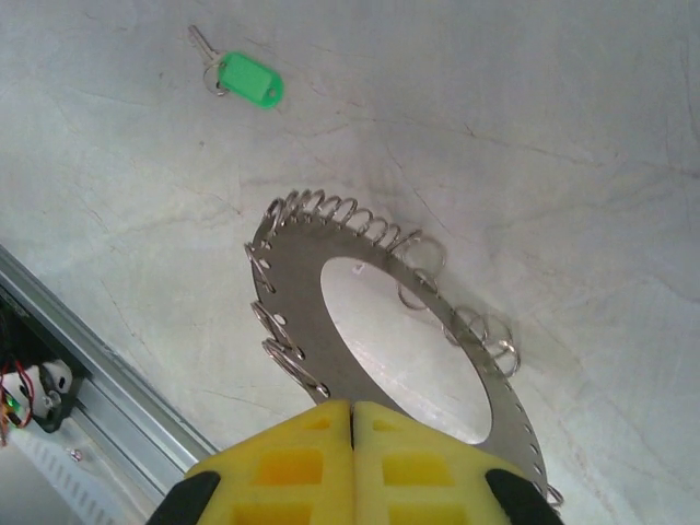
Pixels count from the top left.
Question: Looking at the picture, what's the actual width of the bright green plastic tag at pixel (244, 76) (millimetres)? Answer in JSON.
Answer: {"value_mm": 22}

Question: What's the depth to the bright green plastic tag at pixel (244, 76) (millimetres)? Answer in JSON.
Answer: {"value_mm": 260}

